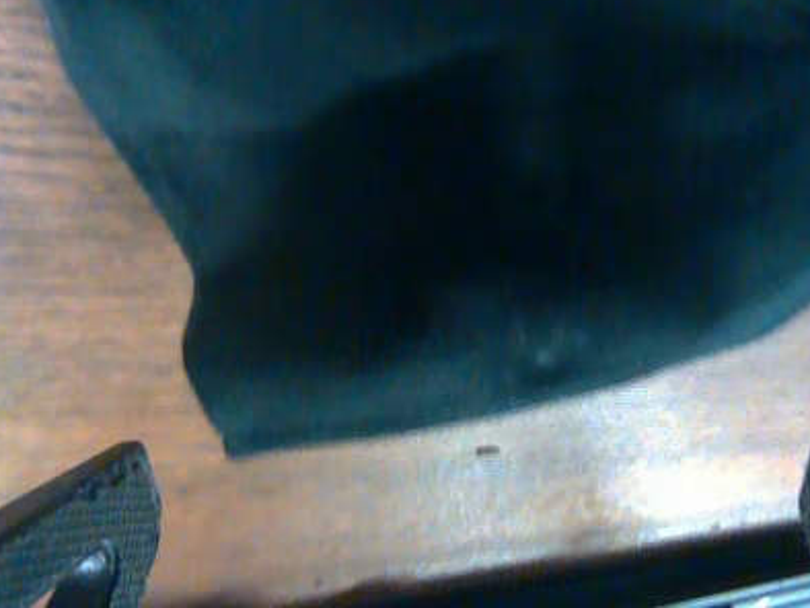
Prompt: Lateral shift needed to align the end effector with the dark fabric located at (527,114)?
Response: 7 mm right

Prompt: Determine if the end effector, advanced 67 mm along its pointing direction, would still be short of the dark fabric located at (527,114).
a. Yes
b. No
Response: b

